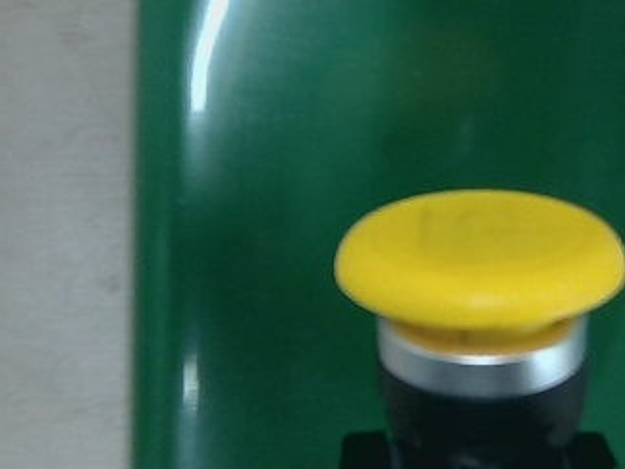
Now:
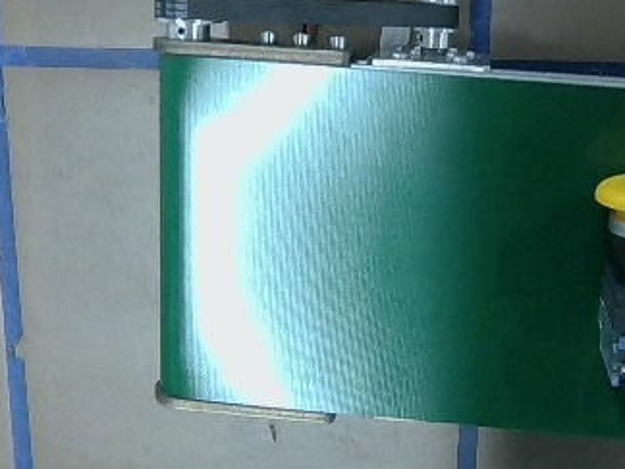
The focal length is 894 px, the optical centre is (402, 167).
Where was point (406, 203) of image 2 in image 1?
out of view
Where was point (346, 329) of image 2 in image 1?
out of view
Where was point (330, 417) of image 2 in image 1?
out of view
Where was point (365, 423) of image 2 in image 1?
out of view
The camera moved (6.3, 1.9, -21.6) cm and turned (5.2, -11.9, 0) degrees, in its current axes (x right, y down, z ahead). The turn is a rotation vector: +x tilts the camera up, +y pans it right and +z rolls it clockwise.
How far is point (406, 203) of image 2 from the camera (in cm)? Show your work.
Same point in image 1: out of view, so can't triangulate
Estimated depth ≈ 36.0 cm
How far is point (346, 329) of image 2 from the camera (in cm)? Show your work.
Same point in image 1: out of view, so can't triangulate
Estimated depth ≈ 37.3 cm
